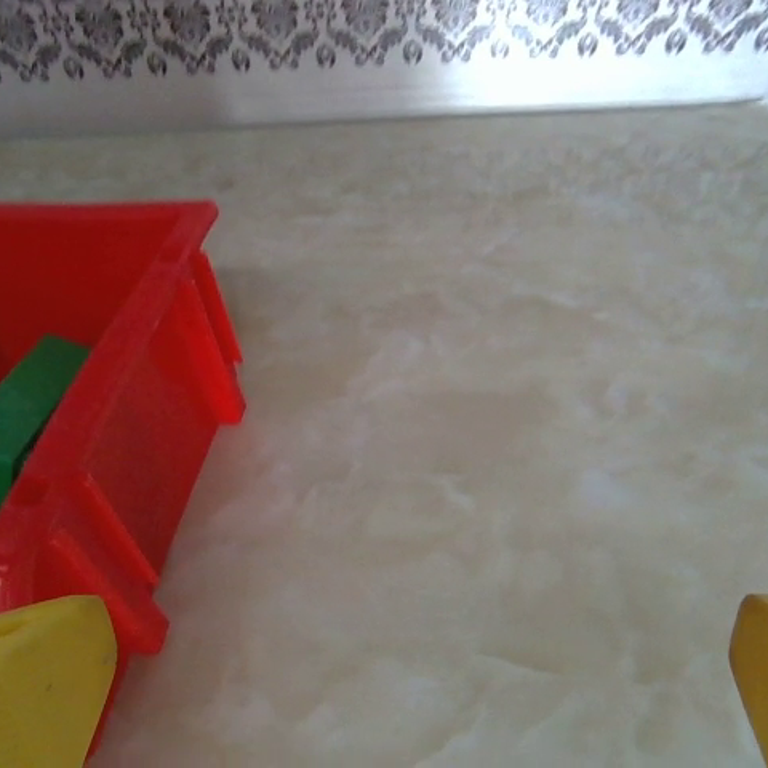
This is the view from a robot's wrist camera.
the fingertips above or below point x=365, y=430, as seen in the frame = below
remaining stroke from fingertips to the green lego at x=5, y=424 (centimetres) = 10
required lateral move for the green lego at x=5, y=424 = left
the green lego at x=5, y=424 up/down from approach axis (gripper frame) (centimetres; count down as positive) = 2
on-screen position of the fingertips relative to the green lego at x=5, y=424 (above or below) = below
